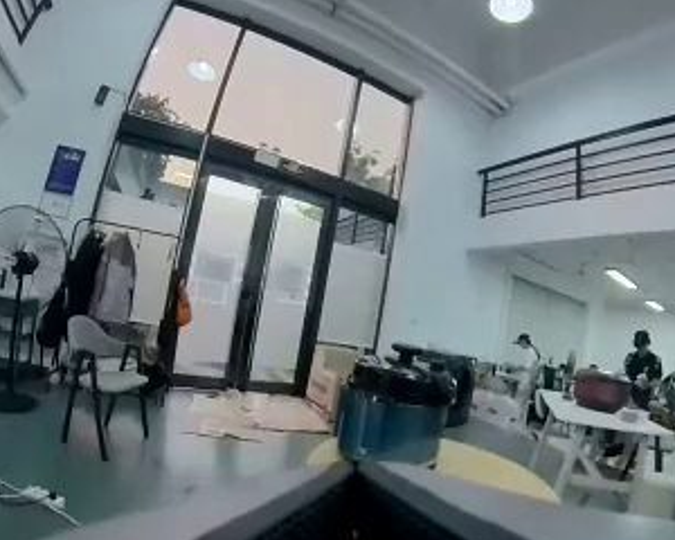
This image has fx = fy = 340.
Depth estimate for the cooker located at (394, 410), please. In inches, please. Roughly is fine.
Maybe 26 in.

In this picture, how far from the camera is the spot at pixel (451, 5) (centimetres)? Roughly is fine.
377 cm or so.

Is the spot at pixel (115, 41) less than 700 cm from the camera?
Yes

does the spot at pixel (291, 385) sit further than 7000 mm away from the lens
No

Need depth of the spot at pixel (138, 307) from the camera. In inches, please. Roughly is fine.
Its depth is about 122 in.

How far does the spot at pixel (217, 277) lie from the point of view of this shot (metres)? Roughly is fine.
About 3.61 m from the camera.

